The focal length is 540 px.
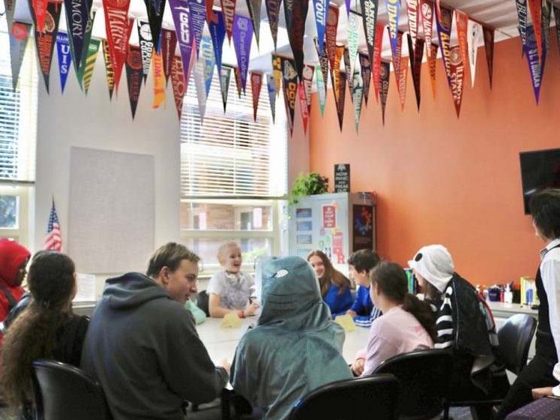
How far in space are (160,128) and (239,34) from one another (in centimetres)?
159

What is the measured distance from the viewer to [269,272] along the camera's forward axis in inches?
75.2

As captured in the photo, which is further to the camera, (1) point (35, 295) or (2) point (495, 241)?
(2) point (495, 241)

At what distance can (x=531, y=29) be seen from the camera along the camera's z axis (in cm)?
467

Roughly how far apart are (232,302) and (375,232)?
2461mm

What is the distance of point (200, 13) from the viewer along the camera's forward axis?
3473 mm

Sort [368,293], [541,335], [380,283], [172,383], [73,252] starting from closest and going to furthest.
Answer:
[172,383] → [541,335] → [380,283] → [368,293] → [73,252]

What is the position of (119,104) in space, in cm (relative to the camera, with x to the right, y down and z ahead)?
(-157, -103, 525)

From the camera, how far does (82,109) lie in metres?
5.00

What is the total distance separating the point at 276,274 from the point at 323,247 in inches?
161

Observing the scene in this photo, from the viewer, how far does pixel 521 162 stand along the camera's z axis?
486 centimetres

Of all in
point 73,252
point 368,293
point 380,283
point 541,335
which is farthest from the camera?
point 73,252

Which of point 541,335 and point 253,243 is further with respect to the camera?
point 253,243

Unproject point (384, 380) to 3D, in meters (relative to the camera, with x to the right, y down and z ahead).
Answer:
(0.30, 0.50, 1.61)

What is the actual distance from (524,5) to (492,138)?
1.45 m

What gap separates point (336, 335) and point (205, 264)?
4150 millimetres

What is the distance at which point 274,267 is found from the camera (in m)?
1.92

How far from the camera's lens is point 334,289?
4132 mm

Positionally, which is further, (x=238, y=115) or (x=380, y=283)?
(x=238, y=115)

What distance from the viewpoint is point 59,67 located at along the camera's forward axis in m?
4.52

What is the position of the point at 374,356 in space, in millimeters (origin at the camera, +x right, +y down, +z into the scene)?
(384, 598, 2233)

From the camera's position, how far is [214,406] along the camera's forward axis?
2.43 m

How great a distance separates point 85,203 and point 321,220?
98.1 inches
